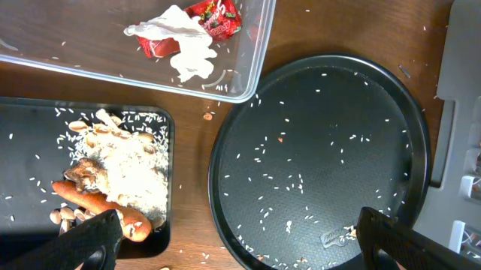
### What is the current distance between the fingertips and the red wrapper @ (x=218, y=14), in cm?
28.2 centimetres

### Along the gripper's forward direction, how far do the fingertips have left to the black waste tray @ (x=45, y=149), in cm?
18.8 centimetres

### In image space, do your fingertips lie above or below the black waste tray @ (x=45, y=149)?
below

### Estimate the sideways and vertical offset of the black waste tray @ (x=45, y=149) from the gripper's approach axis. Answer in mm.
241 millimetres left and 74 millimetres down

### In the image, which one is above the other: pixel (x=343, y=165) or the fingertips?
pixel (x=343, y=165)

